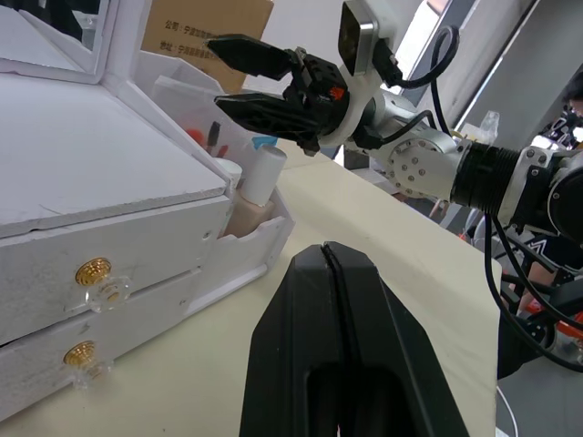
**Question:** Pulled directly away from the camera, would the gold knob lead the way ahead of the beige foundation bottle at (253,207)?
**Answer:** no

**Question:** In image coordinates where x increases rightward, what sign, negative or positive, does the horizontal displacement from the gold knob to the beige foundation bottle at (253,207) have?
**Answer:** positive

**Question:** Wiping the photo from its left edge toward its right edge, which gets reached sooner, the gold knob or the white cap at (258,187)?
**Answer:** the gold knob

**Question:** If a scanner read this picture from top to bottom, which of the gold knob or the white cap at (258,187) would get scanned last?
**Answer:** the gold knob

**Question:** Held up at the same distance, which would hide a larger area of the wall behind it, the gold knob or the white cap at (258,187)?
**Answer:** the white cap

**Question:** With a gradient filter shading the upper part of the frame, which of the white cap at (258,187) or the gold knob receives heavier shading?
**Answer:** the white cap

